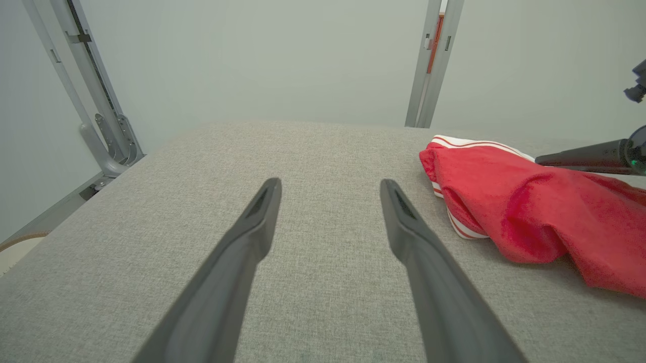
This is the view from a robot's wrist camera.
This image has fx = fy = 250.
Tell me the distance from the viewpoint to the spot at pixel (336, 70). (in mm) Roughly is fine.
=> 705
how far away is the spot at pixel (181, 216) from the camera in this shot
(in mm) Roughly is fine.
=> 262
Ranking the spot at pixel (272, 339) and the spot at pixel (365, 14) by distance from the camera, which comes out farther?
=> spot at pixel (365, 14)
